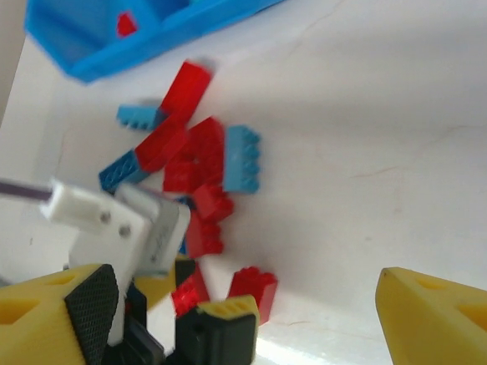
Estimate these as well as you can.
Looking at the gripper, you'd find the blue brick located at x=126, y=170 off to the left in this shot.
With the blue brick located at x=126, y=170 as the reference, the light blue lego located at x=240, y=151 lies to the right in the picture.
